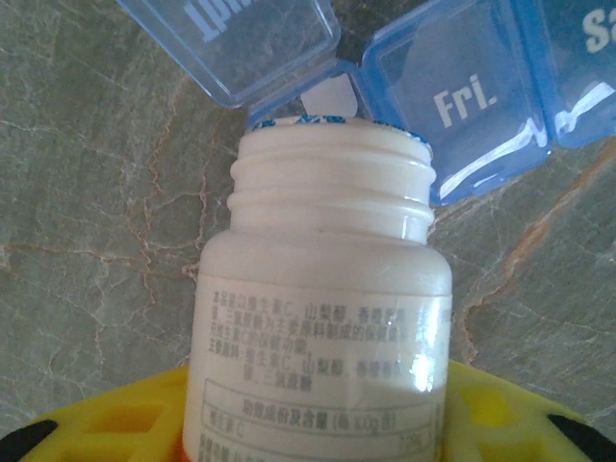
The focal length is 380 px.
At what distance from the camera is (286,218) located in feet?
0.203

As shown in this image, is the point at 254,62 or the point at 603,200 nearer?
the point at 254,62

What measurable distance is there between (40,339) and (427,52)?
0.170 metres

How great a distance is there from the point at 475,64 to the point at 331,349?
5.9 cm

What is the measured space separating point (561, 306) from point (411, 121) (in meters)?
0.093

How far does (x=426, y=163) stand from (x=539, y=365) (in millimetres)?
115

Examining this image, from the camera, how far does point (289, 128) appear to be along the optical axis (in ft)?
0.204

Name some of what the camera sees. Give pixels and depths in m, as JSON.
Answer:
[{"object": "white bottle", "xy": [327, 289], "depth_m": 0.057}, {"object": "containers", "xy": [462, 106], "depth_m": 0.075}]

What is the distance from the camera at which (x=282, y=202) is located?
62 millimetres

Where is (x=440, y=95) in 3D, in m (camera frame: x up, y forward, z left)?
(0.027, 0.074, -0.027)

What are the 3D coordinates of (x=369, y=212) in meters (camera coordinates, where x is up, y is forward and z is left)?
(0.003, 0.061, -0.011)

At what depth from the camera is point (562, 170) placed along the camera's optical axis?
0.339 feet

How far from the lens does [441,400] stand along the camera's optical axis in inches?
2.59

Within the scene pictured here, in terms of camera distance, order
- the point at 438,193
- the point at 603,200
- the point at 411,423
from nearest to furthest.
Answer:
the point at 411,423 < the point at 438,193 < the point at 603,200

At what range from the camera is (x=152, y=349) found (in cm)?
14.9

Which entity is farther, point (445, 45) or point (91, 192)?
point (91, 192)

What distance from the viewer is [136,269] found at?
0.130 meters

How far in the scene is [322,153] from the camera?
61 mm
